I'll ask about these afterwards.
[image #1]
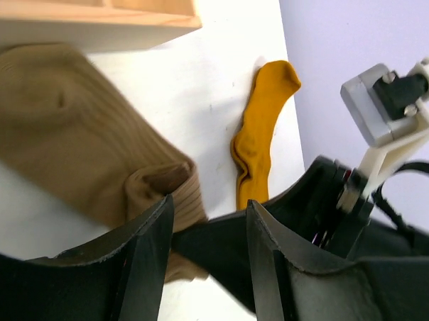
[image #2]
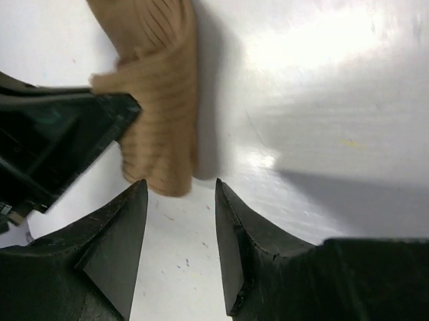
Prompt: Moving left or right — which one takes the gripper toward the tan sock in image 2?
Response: left

